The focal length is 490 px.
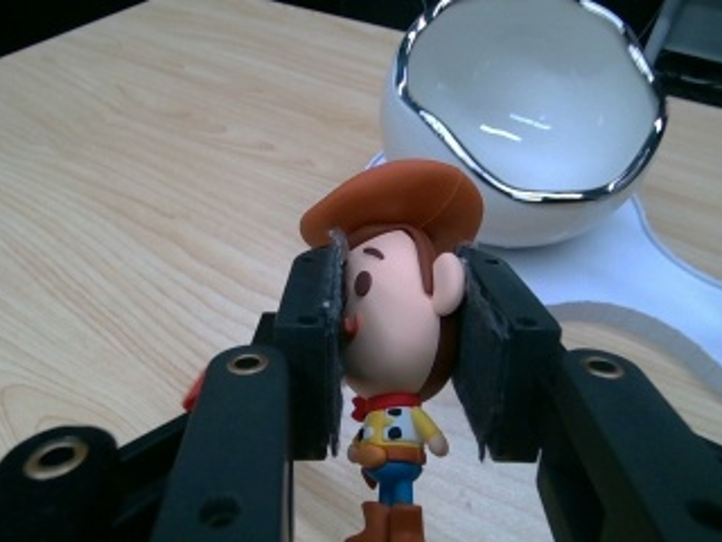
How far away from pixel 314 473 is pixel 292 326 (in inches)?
5.71

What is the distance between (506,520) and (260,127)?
1.031ft

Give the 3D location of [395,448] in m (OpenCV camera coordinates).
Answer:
(0.006, 0.030, 0.084)

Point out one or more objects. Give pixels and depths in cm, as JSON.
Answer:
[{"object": "small cowboy figurine", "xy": [393, 339], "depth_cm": 9.0}]

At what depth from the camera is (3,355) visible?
9.46 inches

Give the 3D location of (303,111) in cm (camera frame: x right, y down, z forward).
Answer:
(-4.7, -12.9, 39.6)

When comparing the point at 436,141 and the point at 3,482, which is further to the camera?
the point at 436,141

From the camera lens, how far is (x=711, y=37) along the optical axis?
4.110 feet

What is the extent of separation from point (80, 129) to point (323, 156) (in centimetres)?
20.3

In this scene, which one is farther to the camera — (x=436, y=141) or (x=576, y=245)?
(x=576, y=245)

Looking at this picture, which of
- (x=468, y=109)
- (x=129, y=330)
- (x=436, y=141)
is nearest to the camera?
(x=436, y=141)

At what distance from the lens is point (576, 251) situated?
0.26m

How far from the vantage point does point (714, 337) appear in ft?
0.74

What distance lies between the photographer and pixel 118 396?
0.22m

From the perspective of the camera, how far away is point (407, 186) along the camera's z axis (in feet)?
0.33

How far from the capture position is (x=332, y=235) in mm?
108

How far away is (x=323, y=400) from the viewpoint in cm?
7.8

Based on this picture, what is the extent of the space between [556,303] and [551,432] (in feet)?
0.58
